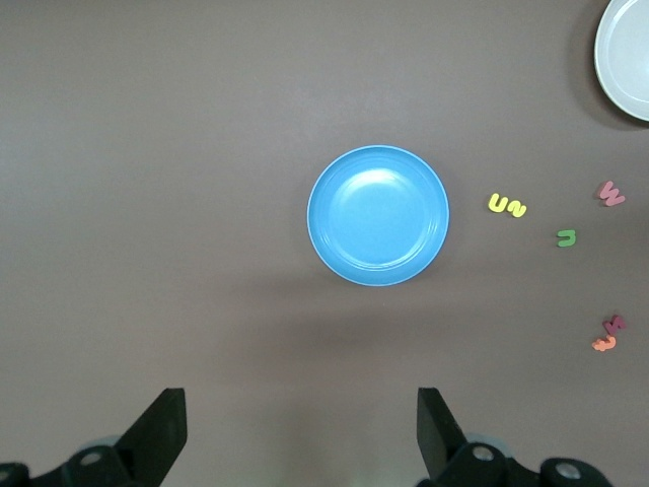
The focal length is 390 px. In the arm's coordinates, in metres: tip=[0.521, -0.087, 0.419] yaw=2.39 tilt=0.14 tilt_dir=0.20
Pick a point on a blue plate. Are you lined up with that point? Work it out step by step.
Blue plate: at (377, 212)
Where the gripper would land: (343, 233)
Offset right in the picture ~ 0.049 m
Offset up in the picture ~ 0.029 m
Picture right, in the arm's axes = (cos(yaw), sin(yaw)) = (cos(2.39), sin(2.39)) = (-0.731, 0.683)
Picture up, in the arm's axes = (-sin(yaw), cos(yaw)) = (-0.683, -0.731)
Move = offset right * picture right + offset up * picture up = 0.049 * (-0.731, 0.683) + 0.029 * (-0.683, -0.731) = (-0.056, 0.012) m
Target = tip + move = (0.521, -0.087) + (-0.056, 0.012) = (0.465, -0.075) m
Distance to move = sqrt((-0.056)**2 + 0.012**2) = 0.057 m
Lined up (within 0.02 m)? 0.057 >= 0.02, so no
